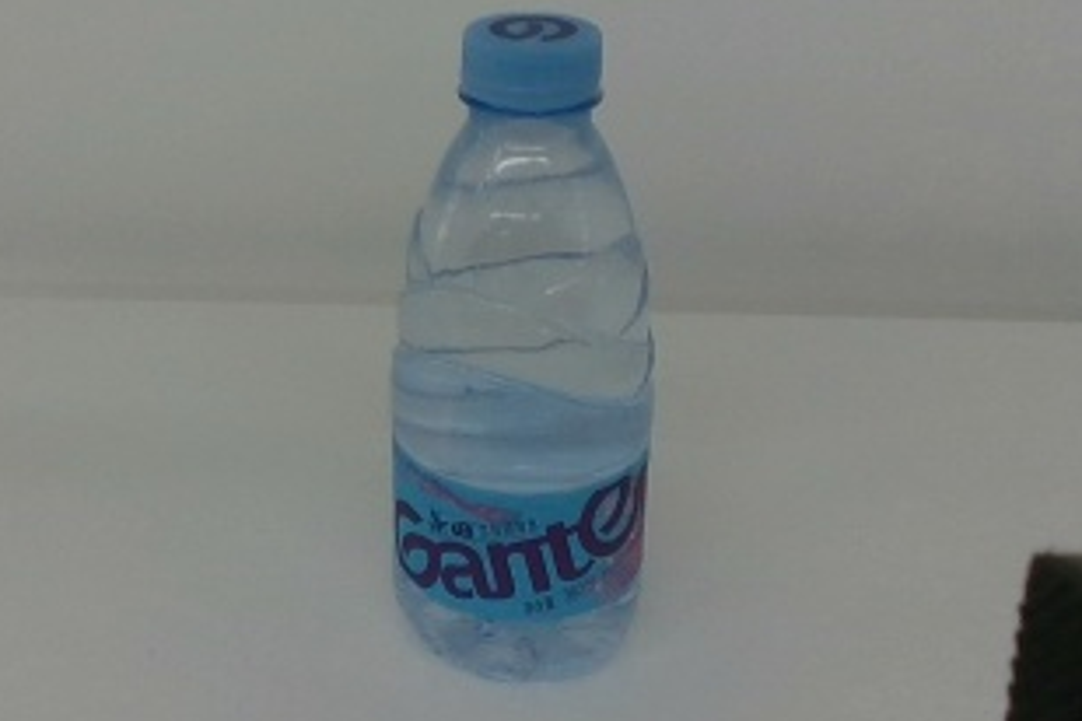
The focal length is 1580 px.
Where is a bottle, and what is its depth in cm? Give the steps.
Pixel: (526, 348)
Opposite edges: (523, 15), (523, 677)
Apparent span = 677 − 15 = 662 px
Actual span ≈ 16.0 cm
Distance = focal length × actual span / apparent span = 1580 × 16.0 / 662 = 38.2 cm
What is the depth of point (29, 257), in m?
0.668
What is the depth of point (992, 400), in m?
0.533
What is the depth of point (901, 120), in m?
0.611
